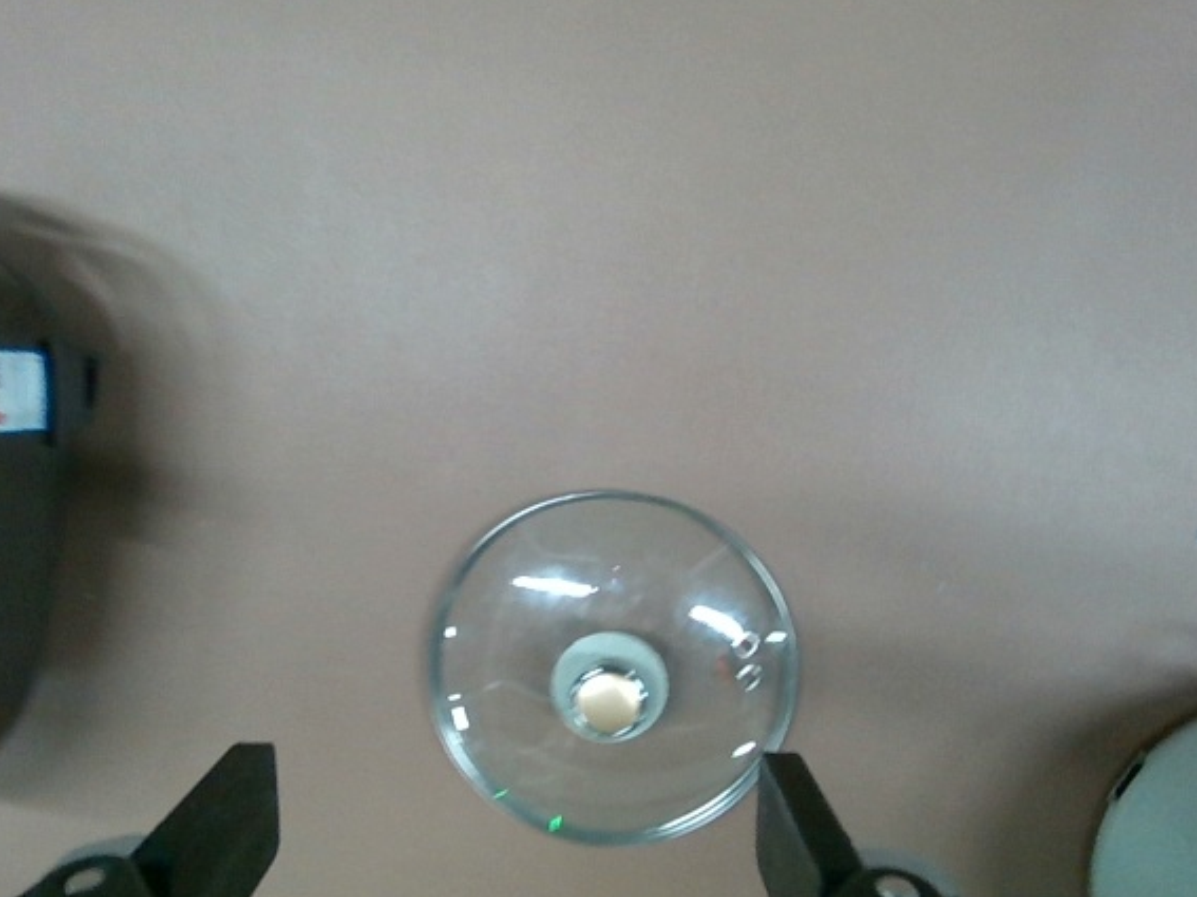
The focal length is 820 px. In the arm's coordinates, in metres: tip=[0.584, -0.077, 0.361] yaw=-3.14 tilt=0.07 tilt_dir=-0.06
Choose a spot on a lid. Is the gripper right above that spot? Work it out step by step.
Lid: pixel (613, 668)
Where the gripper would land: (595, 533)
Gap right in the image: about 0.012 m
Gap up in the image: about -0.073 m
Image right, in the arm's axes = (cos(yaw), sin(yaw)) = (cos(-3.14), sin(-3.14)) = (-1.000, -0.002)
Image up, in the arm's axes = (-sin(yaw), cos(yaw)) = (0.002, -1.000)
Move = gap right * image right + gap up * image up = 0.012 * (-1.000, -0.002) + (-0.073) * (0.002, -1.000) = (-0.012, 0.073) m
Goal = tip + move = (0.584, -0.077) + (-0.012, 0.073) = (0.572, -0.004) m
Distance to move = sqrt((-0.012)^2 + 0.073^2) = 0.074 m
Lined up (within 0.02 m)? 0.074 >= 0.02, so no
